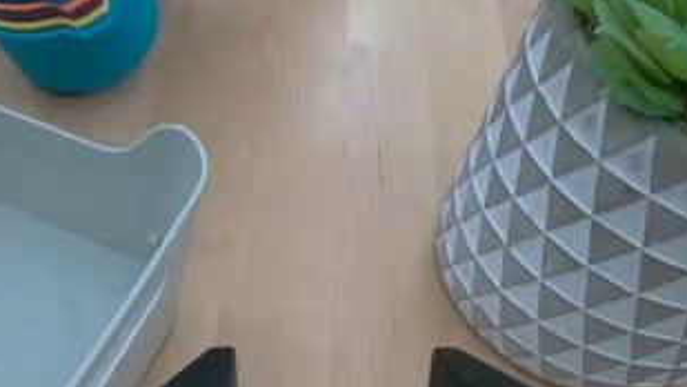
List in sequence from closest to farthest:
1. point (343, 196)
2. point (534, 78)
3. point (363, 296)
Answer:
point (534, 78)
point (363, 296)
point (343, 196)

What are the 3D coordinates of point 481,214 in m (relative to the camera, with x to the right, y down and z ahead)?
(0.050, 0.009, 0.276)

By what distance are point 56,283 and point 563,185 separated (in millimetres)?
189

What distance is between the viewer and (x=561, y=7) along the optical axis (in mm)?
232

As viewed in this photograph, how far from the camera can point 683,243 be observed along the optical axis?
219 millimetres

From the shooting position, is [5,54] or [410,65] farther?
[410,65]

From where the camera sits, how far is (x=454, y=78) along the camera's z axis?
16.33 inches

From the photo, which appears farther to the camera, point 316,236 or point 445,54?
point 445,54

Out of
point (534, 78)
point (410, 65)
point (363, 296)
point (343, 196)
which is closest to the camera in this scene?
point (534, 78)

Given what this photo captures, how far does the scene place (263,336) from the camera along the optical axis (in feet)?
0.910

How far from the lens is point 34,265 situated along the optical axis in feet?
0.910

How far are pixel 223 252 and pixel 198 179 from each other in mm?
82

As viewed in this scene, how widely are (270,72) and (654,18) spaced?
0.753 ft

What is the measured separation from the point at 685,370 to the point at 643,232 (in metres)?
0.078

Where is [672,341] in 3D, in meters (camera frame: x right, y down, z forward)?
(0.110, 0.050, 0.250)

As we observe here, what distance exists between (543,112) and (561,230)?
0.038 meters

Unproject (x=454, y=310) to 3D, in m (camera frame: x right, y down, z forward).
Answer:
(0.046, 0.049, 0.306)

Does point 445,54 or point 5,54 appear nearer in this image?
point 5,54

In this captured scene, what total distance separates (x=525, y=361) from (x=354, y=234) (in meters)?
0.091

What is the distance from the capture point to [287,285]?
297 millimetres

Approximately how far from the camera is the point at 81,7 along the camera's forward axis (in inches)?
12.05

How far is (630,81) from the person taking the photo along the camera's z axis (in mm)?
203

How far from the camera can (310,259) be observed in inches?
12.19
